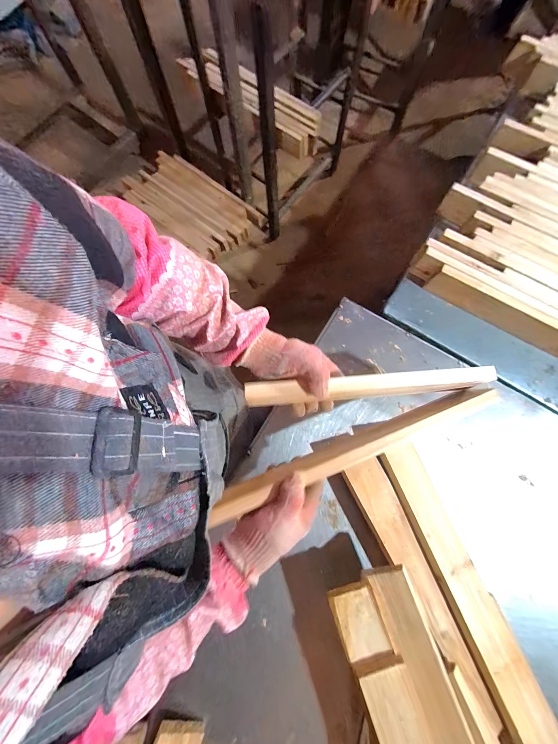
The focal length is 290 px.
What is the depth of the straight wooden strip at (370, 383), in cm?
39.3
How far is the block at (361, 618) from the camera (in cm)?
41.7
